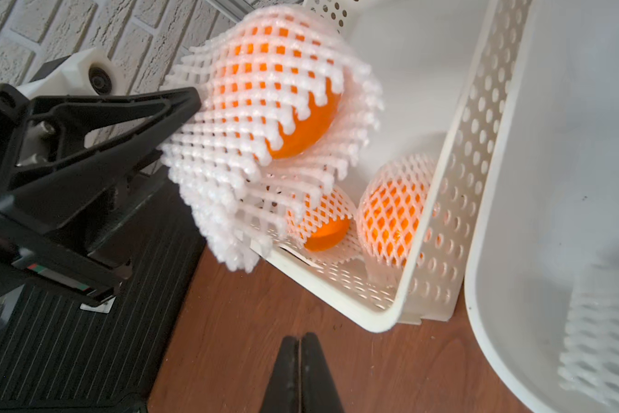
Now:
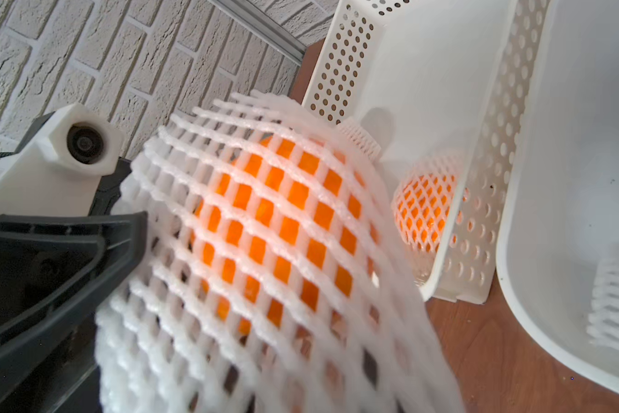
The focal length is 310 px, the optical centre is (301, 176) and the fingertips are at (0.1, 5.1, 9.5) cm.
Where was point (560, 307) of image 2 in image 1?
[530, 341]
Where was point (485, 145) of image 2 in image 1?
[457, 154]
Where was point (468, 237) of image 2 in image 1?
[435, 254]
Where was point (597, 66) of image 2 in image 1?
[575, 71]
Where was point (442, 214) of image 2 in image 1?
[410, 226]
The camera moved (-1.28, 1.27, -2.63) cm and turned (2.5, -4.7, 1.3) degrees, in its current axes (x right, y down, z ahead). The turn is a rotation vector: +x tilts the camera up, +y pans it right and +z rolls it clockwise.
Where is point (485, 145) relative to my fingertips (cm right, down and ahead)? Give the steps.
Match in image 1: (457, 154)
Lens distortion: small
Corrected for the turn = (457, 154) rotated by (-2.5, 4.7, -1.3) degrees = (489, 163)
Shift in y = 163 - 145 = 18 px
Pixels from centre = 163 - 176 = -13 px
Depth = (focal length × move down - pixels from centre × move ahead) / shift = (310 × 1.27 - (-13) × (-2.63)) / 18 = (393.7 - 34.19) / 18 = 359.51 / 18 = 20.0 cm
Right of the camera = (x - centre x) × depth / focal length = (485 - 301) × 20.0 / 310 = 11.9 cm
Down from the camera = (y - centre y) × depth / focal length = (145 - 176) × 20.0 / 310 = -2.0 cm
Offset = (right, down, depth) - fingertips = (11.9, -2.0, 20.0) - (0.1, 5.1, 9.5) = (11.8, -7.1, 10.5) cm
Would closing now pinch that exact spot? no
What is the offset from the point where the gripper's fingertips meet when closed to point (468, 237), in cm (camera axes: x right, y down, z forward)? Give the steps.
Match in image 1: (435, 254)
Lens distortion: small
Corrected for the turn = (435, 254) rotated by (-2.5, 4.7, -1.3) degrees = (470, 269)
Shift in y = 269 - 237 = 32 px
Pixels from centre = 269 - 176 = 93 px
Depth = (focal length × move down - pixels from centre × move ahead) / shift = (310 × 1.27 - 93 × (-2.63)) / 32 = (393.7 - (-244.59)) / 32 = 638.29 / 32 = 19.9 cm
Right of the camera ≈ 10.7 cm
Down from the camera ≈ 3.6 cm
Offset = (right, down, depth) - fingertips = (10.7, 3.6, 19.9) - (0.1, 5.1, 9.5) = (10.6, -1.5, 10.4) cm
Would closing now pinch that exact spot? no
